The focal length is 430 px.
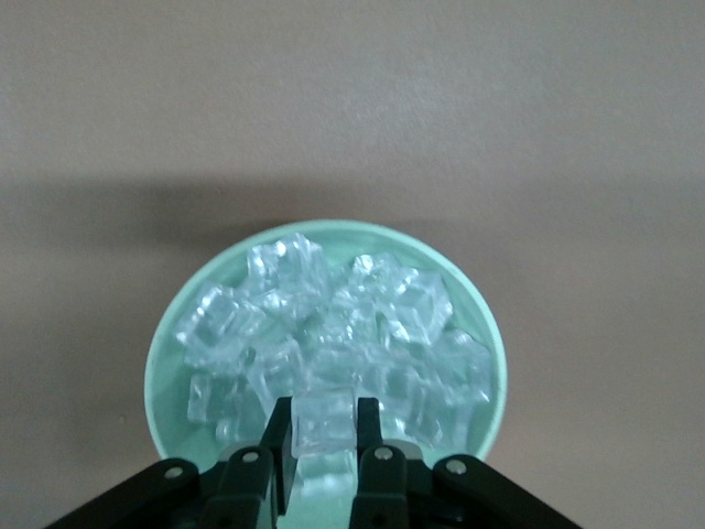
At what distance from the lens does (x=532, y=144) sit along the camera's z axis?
0.641 ft

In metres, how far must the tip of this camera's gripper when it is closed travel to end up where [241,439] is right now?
0.038

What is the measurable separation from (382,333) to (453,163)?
84mm

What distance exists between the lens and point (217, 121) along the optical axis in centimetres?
18.1

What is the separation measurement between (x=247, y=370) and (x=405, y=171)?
0.110 meters

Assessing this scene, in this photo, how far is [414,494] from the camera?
10.7 centimetres

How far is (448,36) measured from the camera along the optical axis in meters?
0.181

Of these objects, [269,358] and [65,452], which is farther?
[65,452]

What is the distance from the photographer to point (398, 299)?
0.171m

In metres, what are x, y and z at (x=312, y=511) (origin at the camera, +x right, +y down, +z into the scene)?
(-0.018, 0.105, 0.181)

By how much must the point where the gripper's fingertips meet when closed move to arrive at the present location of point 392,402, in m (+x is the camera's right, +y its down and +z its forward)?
(0.026, -0.003, 0.012)

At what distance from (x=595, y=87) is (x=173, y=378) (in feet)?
0.718

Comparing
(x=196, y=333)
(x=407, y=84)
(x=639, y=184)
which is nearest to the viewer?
(x=196, y=333)

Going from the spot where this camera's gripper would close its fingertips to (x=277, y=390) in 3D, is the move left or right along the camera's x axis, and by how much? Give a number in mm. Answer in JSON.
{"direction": "left", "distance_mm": 20}

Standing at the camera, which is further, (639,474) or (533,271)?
(639,474)

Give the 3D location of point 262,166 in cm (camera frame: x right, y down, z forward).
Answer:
(-4.0, -4.4, 18.7)

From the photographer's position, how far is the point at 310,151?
0.187 m

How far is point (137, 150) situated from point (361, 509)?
16.6cm

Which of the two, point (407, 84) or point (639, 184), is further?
point (639, 184)

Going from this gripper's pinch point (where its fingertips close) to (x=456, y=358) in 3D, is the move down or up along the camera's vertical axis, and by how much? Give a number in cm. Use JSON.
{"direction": "up", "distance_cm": 2.2}

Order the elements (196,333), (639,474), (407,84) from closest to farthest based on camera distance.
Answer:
(196,333)
(407,84)
(639,474)

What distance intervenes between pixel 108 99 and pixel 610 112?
0.726 ft

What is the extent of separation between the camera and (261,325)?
6.42 inches

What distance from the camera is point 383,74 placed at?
182 mm

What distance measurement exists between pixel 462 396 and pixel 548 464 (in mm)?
111

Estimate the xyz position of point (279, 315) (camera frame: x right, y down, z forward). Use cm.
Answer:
(-2.9, 1.9, 16.4)

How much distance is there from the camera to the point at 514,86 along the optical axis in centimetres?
18.8
